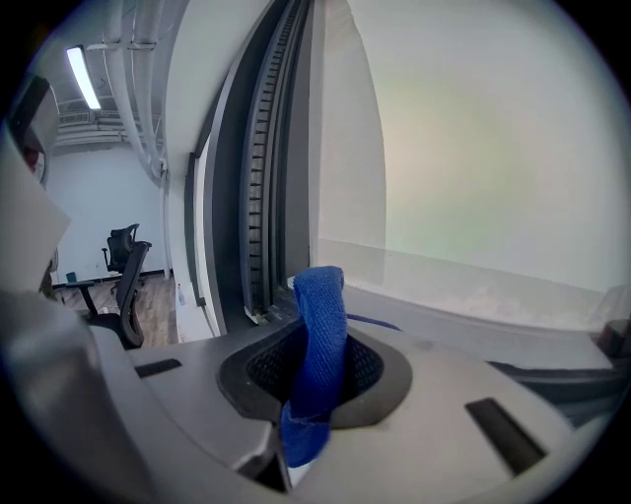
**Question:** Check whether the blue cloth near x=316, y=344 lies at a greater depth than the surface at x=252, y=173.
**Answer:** Nope

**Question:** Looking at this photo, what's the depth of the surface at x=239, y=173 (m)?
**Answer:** Roughly 0.144 metres

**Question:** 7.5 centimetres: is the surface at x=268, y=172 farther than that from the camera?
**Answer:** Yep

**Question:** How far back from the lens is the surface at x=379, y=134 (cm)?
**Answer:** Roughly 12.3 centimetres

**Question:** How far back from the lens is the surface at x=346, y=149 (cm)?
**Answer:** Roughly 14.9 centimetres

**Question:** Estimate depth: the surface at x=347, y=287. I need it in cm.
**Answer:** Roughly 16.6 centimetres

